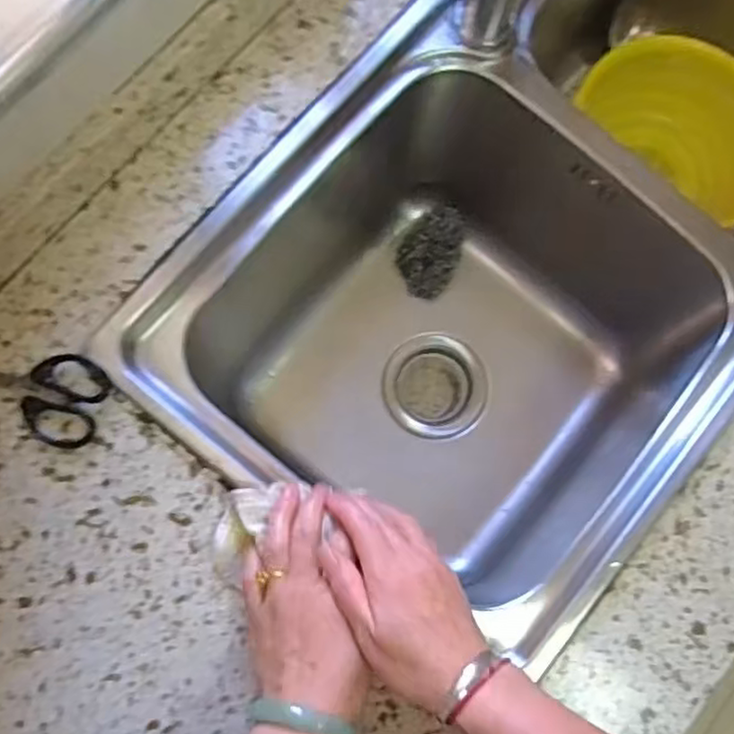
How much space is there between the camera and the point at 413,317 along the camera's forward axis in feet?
2.481

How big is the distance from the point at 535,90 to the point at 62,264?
402 millimetres

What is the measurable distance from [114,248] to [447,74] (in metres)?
0.294

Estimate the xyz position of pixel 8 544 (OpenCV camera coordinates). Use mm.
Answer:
(-243, 125, 470)

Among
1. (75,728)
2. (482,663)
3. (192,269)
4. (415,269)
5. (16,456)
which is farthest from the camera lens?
(415,269)

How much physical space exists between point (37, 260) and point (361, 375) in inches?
12.85

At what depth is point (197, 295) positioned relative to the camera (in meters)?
0.539

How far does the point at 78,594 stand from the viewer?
0.462 meters

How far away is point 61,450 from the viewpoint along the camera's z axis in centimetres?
48.8

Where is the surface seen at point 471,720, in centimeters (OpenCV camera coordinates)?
(5.8, 19.6, 35.2)

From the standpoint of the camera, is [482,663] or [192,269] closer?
[482,663]

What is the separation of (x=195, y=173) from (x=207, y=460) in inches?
8.59

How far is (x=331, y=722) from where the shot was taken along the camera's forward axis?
38.0 cm

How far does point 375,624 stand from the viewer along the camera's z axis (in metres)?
0.380

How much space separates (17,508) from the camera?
478 millimetres

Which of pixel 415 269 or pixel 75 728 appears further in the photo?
pixel 415 269

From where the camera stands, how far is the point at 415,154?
671 mm

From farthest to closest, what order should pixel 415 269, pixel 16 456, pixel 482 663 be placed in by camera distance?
pixel 415 269 → pixel 16 456 → pixel 482 663

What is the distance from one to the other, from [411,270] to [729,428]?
358 mm

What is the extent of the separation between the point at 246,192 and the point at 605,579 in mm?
393

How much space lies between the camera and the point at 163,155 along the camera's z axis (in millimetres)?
555

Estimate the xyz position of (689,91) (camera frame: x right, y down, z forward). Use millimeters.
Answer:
(331, -274, 733)

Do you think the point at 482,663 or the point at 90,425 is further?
the point at 90,425
